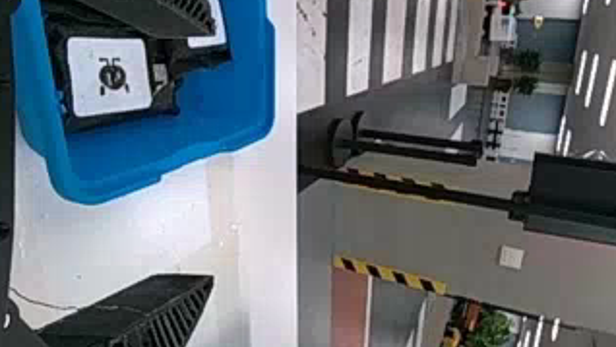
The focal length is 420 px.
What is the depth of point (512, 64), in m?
12.359
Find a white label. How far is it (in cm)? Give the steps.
Location: (107, 61)
Edge pixels: (70, 78), (147, 71)
Size in pixels = √((147 - 70)² + (78 - 71)²) = 77 px
Physical size ≈ 6.1 cm
Distance = focal length · physical size / size in pixels = 420 · 6.1 / 77 = 33.3 cm
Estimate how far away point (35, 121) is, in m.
0.265
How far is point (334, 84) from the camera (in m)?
2.575
